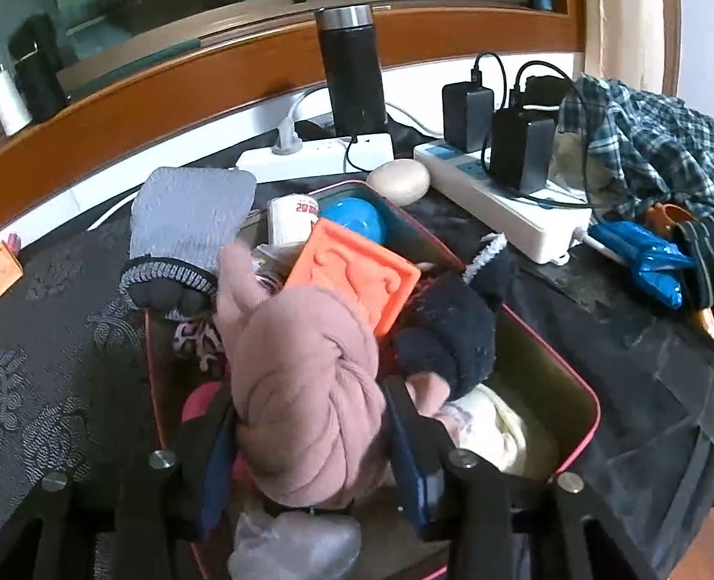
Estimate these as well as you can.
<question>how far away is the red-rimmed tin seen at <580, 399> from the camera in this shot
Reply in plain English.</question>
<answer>That's 5.6 in.</answer>
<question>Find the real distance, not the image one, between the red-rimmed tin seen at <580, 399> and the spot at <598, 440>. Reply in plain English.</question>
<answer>Best guess: 2.4 in.</answer>
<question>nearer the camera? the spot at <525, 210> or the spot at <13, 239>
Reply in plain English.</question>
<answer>The closer one is the spot at <525, 210>.</answer>
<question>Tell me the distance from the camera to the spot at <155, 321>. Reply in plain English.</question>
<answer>About 8.4 in from the camera.</answer>
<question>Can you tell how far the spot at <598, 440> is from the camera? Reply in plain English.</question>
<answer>Roughly 6.7 in from the viewpoint.</answer>
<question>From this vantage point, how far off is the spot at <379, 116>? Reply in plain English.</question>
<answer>Around 16.8 in.</answer>
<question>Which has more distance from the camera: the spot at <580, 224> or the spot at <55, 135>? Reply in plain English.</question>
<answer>The spot at <55, 135>, I'd say.</answer>
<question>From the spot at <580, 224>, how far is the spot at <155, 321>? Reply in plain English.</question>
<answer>Around 13.1 in, point to point.</answer>
